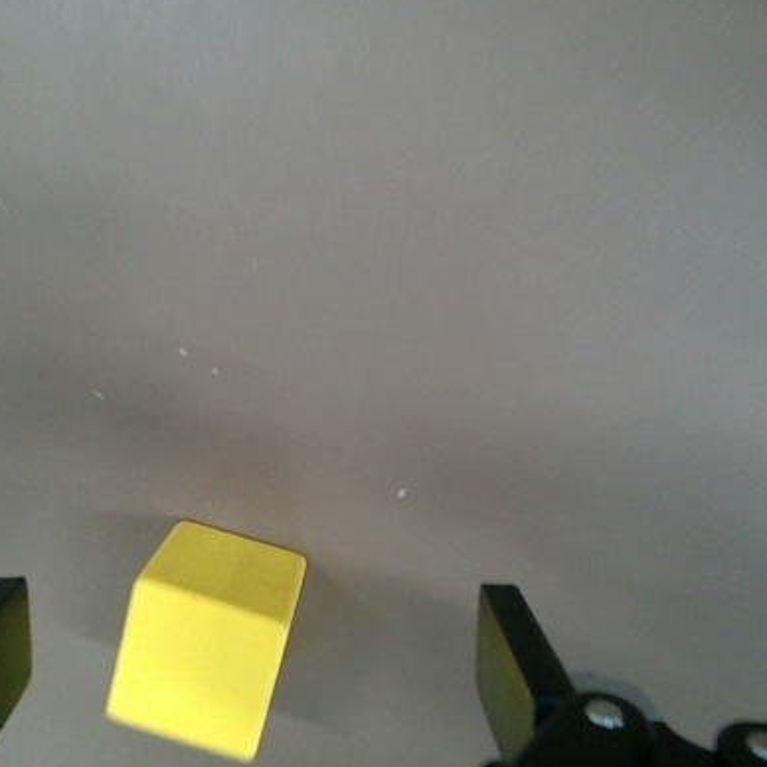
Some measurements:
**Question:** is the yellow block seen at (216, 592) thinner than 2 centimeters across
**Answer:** No

